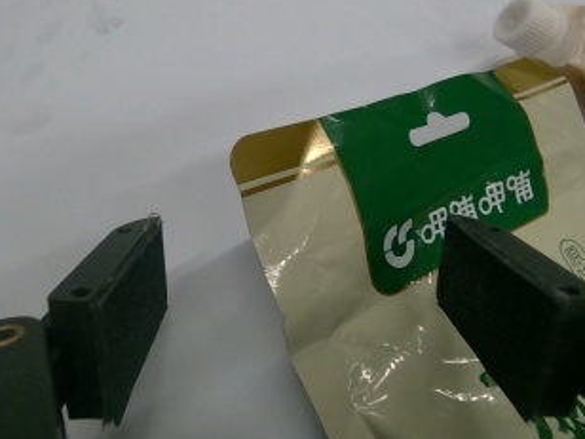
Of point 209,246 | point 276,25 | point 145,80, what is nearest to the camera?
point 209,246

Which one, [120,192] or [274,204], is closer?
[274,204]

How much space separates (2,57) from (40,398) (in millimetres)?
150

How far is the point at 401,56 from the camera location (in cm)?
17.6

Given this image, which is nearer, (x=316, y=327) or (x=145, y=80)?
(x=316, y=327)

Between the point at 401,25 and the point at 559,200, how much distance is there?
3.86 inches

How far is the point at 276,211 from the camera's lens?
9.8cm

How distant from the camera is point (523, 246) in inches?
3.23

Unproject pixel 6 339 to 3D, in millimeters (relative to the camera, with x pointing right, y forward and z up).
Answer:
(-43, 58, -18)

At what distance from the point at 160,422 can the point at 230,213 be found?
0.060m

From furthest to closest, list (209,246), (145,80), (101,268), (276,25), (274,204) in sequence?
(276,25) > (145,80) > (209,246) > (274,204) > (101,268)

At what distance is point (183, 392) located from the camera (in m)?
0.100

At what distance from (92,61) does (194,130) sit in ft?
0.170

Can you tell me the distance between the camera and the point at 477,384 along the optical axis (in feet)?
0.310

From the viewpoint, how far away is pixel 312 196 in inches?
4.00

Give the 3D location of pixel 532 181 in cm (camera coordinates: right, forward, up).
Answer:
(7.7, 13.8, 1.2)

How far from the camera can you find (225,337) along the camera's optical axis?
0.356ft

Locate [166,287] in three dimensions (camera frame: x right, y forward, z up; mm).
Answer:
(-34, 109, -18)

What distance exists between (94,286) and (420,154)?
3.53 inches

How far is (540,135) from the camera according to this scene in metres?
0.141

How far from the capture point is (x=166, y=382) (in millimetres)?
101

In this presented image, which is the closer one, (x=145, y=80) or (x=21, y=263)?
(x=21, y=263)
